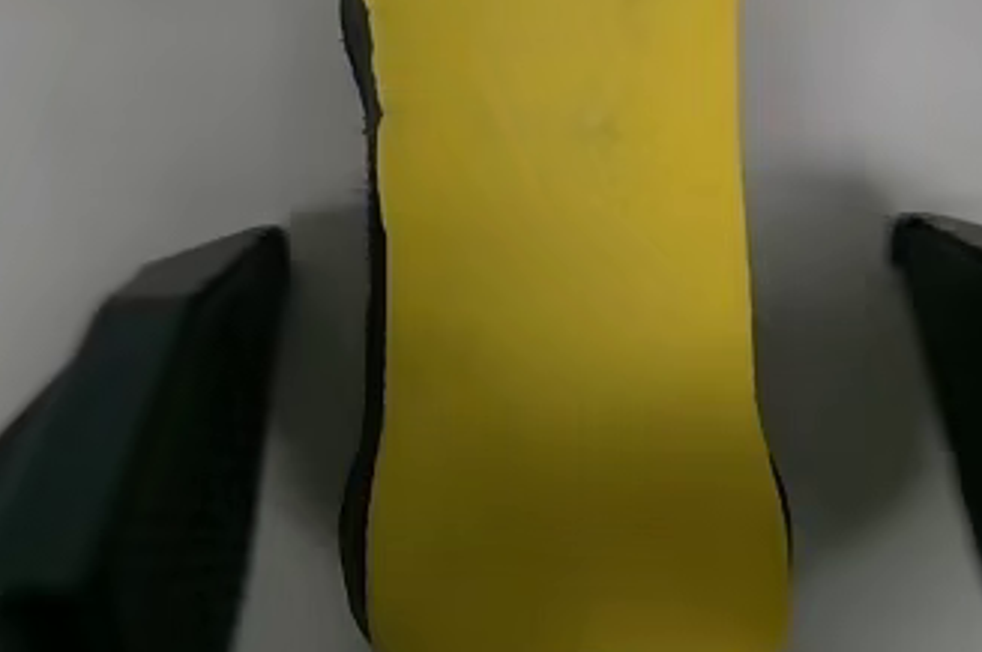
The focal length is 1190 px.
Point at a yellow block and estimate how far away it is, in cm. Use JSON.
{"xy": [573, 506], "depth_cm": 8.6}
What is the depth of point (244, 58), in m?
0.115
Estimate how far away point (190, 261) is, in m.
0.094
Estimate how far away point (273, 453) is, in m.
0.108
